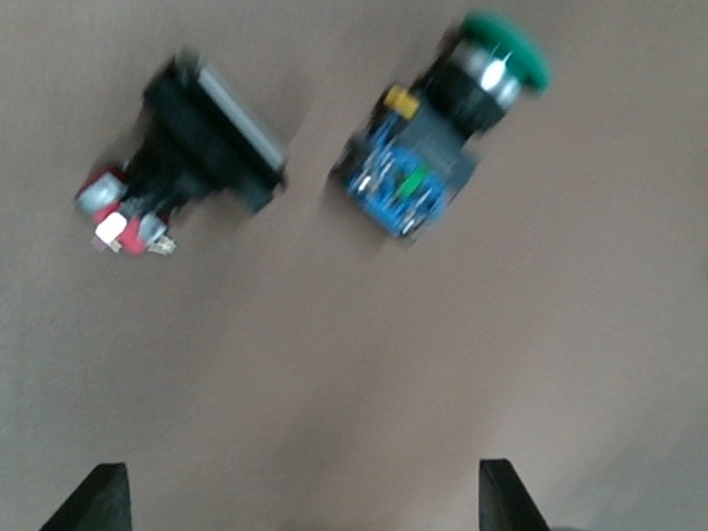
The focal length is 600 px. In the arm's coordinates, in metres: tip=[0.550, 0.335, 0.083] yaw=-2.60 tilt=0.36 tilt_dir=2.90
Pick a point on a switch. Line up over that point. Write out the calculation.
Switch: at (411, 173)
Where the gripper would land: (260, 332)
Error right in the picture ≈ 0.051 m
Error up in the picture ≈ 0.067 m
Picture right, in the arm's axes = (cos(yaw), sin(yaw)) = (cos(-2.60), sin(-2.60)) = (-0.857, -0.516)
Picture up, in the arm's axes = (-sin(yaw), cos(yaw)) = (0.516, -0.857)
Move = error right × picture right + error up × picture up = 0.051 × (-0.857, -0.516) + 0.067 × (0.516, -0.857) = (-0.009, -0.084) m
New position = tip + move = (0.550, 0.335) + (-0.009, -0.084) = (0.541, 0.251) m
Distance to move = √((-0.009)² + (-0.084)²) = 0.084 m
Lined up to begin with (within 0.02 m)? 0.084 ≥ 0.02, so no
